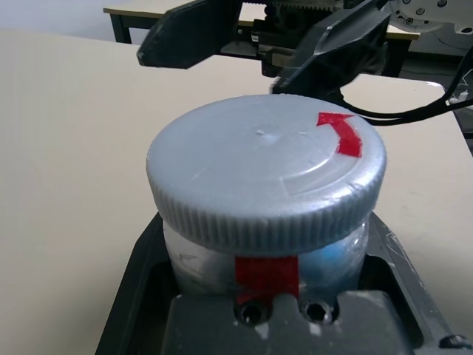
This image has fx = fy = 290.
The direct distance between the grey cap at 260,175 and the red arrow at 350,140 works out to 1.0in.
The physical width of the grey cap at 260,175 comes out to 2.1in.
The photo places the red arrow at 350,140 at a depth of 2.8in.
